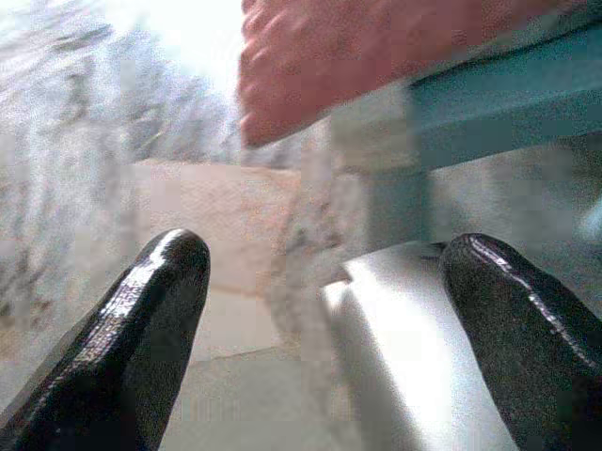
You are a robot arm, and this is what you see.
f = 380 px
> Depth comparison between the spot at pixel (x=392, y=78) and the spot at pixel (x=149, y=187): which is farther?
spot at pixel (x=149, y=187)
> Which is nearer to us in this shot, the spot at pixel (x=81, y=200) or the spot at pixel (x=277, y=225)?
spot at pixel (x=277, y=225)
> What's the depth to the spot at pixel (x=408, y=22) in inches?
7.4
